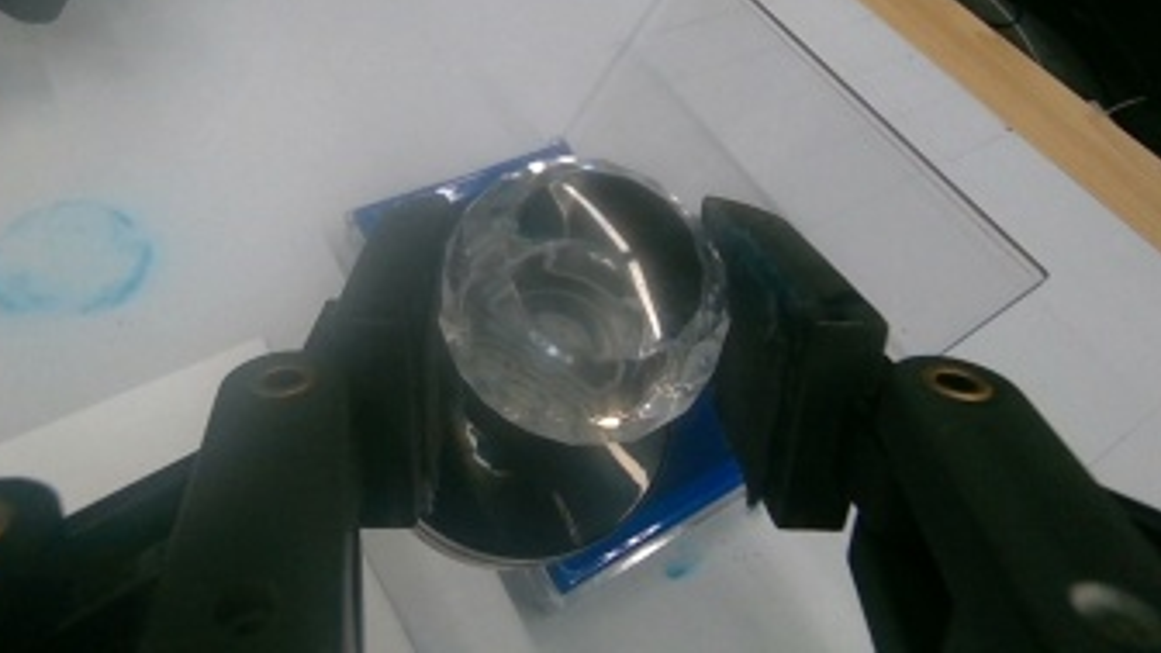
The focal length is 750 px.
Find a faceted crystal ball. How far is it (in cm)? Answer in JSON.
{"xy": [582, 316], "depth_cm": 9.0}
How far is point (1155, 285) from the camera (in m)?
0.31
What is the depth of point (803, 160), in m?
0.22
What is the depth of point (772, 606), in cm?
20.9
